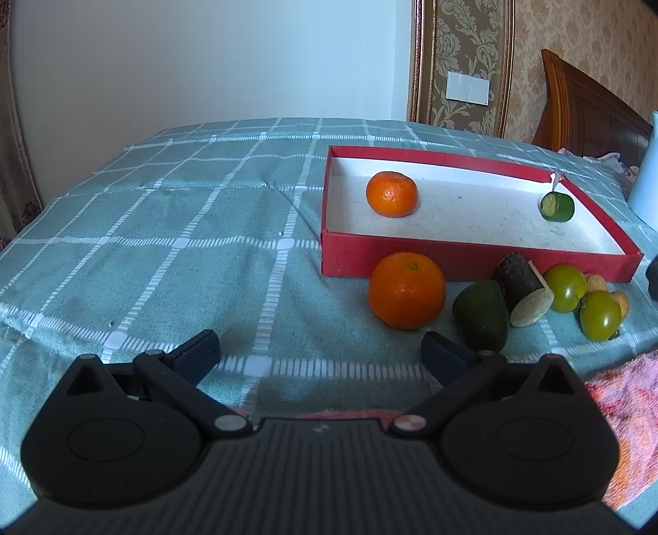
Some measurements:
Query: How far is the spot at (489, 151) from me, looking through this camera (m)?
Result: 0.476 m.
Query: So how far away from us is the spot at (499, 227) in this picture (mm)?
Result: 255 mm, roughly.
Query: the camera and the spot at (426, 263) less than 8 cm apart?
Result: No.
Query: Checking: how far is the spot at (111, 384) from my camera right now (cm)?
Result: It's about 6.7 cm away.
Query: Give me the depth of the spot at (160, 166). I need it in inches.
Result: Around 15.2 in.
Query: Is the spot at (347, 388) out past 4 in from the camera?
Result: Yes.
